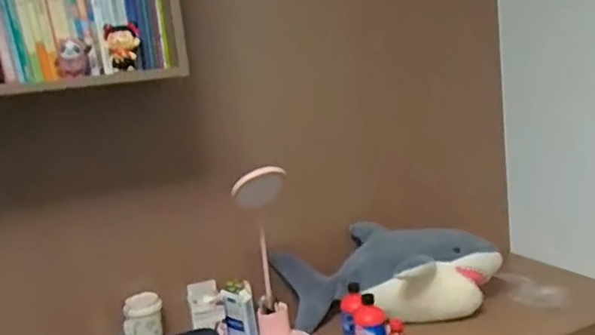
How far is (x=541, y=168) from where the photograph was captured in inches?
70.70

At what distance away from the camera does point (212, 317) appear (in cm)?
136.8

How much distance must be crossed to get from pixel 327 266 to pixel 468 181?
0.582 metres

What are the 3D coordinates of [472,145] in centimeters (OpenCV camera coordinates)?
(56.1, -7.1, 178.5)

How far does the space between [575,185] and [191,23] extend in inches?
50.51

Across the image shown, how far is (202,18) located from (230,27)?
9.1 cm

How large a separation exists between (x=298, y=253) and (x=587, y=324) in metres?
0.751

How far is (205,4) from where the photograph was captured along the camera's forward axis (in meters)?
1.159

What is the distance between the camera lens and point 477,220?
5.909 feet

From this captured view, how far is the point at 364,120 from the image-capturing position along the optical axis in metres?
1.537

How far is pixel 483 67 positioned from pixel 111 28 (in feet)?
3.908

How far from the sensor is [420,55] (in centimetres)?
166.4

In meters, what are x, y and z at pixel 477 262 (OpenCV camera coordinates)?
(0.453, 0.240, 1.406)

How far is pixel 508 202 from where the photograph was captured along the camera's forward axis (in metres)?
1.864

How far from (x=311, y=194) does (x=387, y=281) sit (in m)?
0.298

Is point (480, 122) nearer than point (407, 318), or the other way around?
point (407, 318)

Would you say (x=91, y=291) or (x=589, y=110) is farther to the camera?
(x=589, y=110)

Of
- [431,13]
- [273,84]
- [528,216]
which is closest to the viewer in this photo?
[273,84]

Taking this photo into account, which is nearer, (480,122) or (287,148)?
(287,148)

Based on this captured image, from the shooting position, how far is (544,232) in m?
1.806

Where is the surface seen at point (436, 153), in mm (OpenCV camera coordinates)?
(427, -43, 1713)

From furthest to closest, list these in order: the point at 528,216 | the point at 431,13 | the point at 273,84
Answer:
the point at 528,216, the point at 431,13, the point at 273,84

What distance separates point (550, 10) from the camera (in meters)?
1.679
